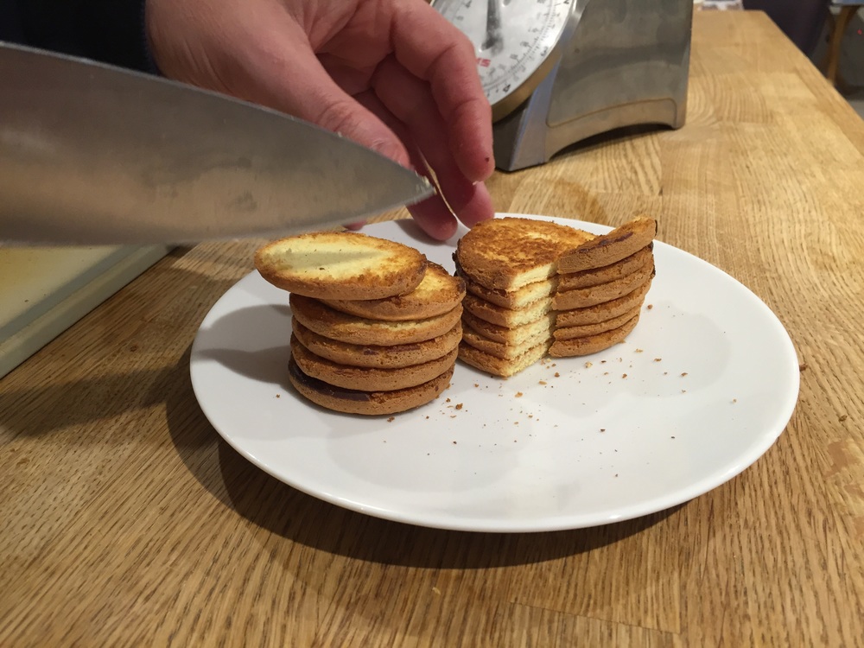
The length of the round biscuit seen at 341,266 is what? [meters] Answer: 0.075 m, roughly.
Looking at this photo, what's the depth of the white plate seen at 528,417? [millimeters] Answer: I'd say 427 mm.
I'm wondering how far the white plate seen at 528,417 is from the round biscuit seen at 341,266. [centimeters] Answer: Estimated: 10.7 cm.
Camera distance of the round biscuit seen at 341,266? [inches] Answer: 16.7 in, roughly.
